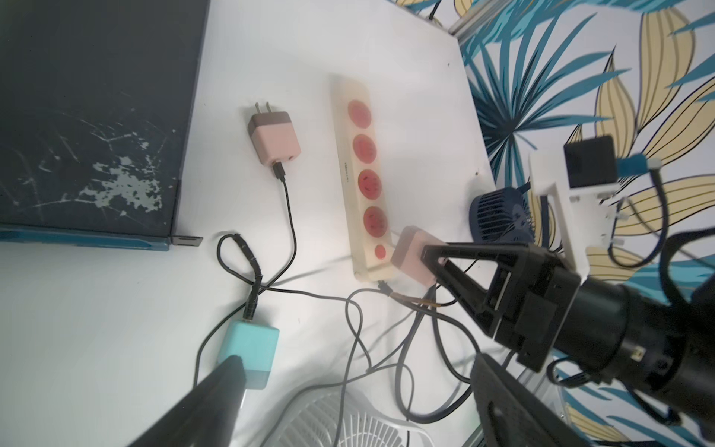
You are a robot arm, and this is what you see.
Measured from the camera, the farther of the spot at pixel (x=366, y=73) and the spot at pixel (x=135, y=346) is the spot at pixel (x=366, y=73).
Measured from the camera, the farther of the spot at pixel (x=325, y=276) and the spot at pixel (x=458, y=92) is the spot at pixel (x=458, y=92).
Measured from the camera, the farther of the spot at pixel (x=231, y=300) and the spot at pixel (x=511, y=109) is the spot at pixel (x=511, y=109).
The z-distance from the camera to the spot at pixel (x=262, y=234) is 10.2 in.
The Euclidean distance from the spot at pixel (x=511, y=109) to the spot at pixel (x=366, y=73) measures 15.2 in.
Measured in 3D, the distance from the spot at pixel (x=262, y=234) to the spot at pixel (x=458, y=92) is 20.8 in.
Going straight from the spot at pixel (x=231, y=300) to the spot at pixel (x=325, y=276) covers 3.9 in.
